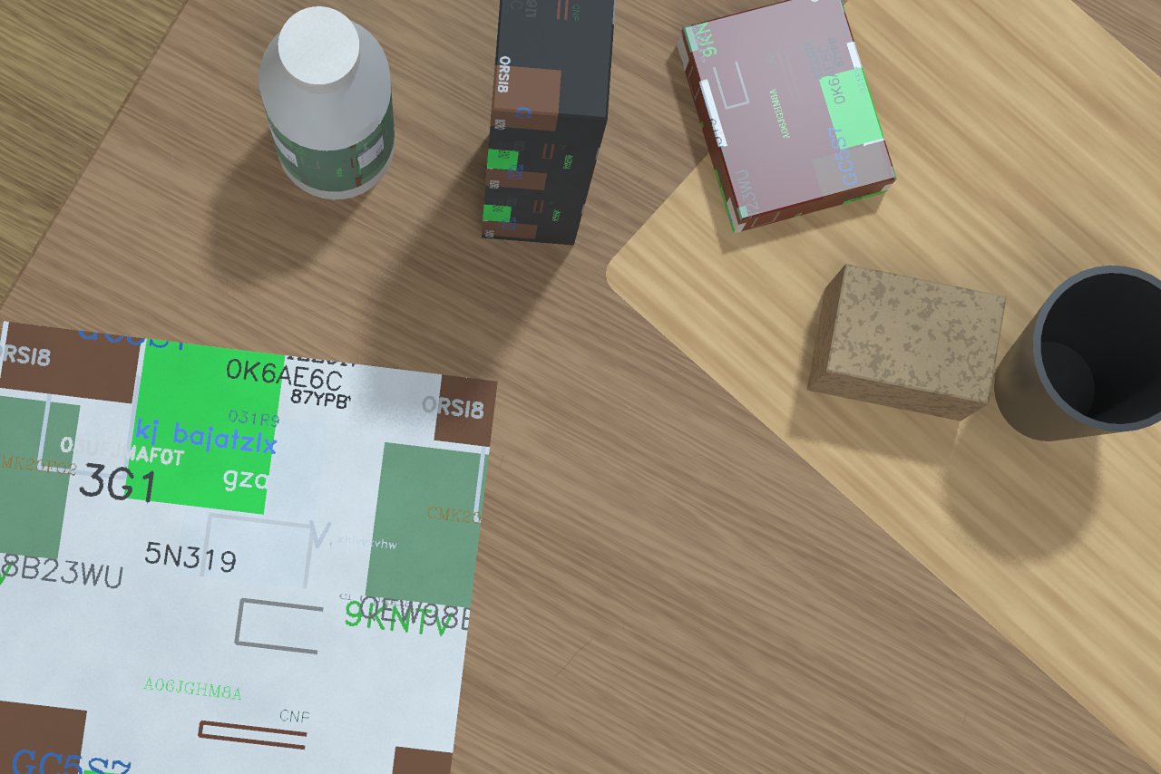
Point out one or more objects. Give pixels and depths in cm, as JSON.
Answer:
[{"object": "box", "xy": [906, 343], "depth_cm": 95.9}, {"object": "bottle", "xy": [328, 103], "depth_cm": 89.3}]

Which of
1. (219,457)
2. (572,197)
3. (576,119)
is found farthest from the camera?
(219,457)

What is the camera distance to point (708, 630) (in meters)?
0.99

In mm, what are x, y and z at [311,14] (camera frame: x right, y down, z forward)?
(-100, -138, 874)

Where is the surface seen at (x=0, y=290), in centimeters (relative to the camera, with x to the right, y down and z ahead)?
(-40.7, -6.8, 165.0)

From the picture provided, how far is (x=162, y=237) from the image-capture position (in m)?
1.00

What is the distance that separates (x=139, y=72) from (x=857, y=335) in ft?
2.83

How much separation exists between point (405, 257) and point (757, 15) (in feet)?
0.60

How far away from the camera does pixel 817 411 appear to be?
3.306ft

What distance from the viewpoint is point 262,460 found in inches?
39.00

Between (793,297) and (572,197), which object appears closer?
(572,197)

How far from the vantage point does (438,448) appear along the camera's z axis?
996mm

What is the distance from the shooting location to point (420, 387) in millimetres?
999

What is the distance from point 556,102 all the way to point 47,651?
13.39 inches

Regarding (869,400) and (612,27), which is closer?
(612,27)

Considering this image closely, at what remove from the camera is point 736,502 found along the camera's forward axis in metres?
1.00

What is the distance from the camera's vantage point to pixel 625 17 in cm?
102.9

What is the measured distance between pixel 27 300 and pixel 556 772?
299mm
